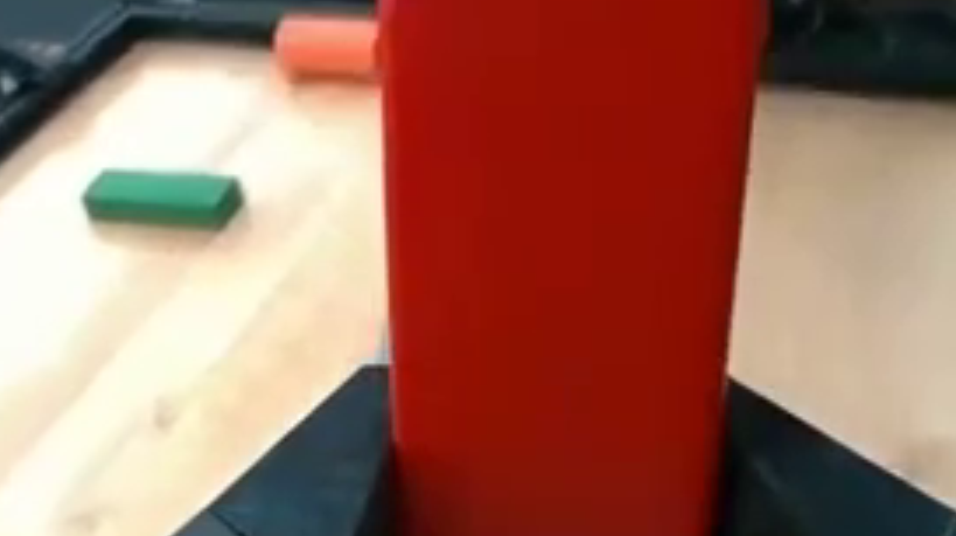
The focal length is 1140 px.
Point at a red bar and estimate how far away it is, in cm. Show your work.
Pixel: (569, 26)
Edge pixels: (393, 376), (723, 376)
Apparent span = 723 - 393 = 330 px
Real span: about 2.4 cm
Depth = focal length * real span / apparent span = 1140 * 2.4 / 330 = 8.3 cm
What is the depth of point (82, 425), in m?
0.438
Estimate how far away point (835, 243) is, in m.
0.451
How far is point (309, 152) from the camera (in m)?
0.567
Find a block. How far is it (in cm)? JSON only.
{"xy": [162, 197], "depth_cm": 53.2}
